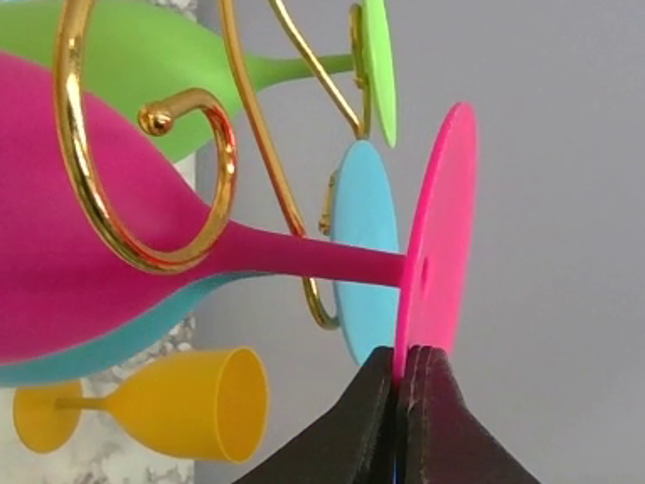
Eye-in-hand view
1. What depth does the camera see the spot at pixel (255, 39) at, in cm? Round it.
The spot at pixel (255, 39) has a depth from the camera of 89 centimetres.
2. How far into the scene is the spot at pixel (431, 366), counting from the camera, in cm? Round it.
Along the camera's viewing axis, the spot at pixel (431, 366) is 12 centimetres out.
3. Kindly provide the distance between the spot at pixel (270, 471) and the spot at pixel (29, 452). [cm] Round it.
As the crow flies, the spot at pixel (270, 471) to the spot at pixel (29, 452) is 55 centimetres.
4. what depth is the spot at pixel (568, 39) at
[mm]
Relative to the camera, the spot at pixel (568, 39) sits at a depth of 757 millimetres.
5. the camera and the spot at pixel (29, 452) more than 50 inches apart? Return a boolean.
False
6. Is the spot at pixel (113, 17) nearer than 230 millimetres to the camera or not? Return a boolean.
False
